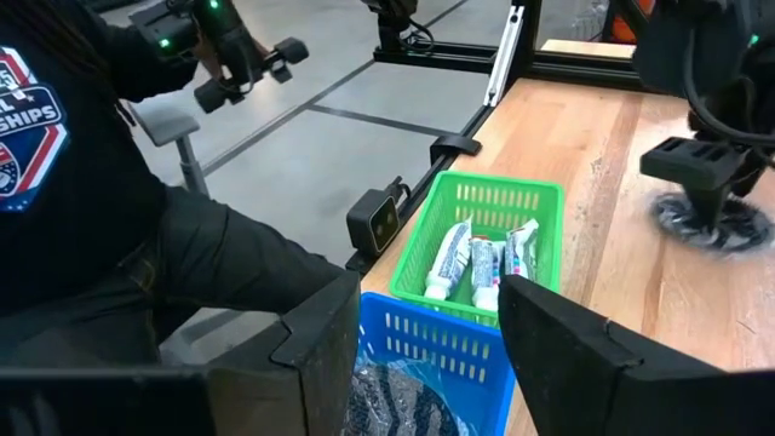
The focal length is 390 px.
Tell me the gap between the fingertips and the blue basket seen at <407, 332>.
Approximately 0.17 meters.
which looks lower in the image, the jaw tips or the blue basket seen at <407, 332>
The blue basket seen at <407, 332>.
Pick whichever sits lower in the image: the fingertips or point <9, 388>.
Point <9, 388>.
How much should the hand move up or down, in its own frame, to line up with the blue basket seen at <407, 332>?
Down 0.11 meters.
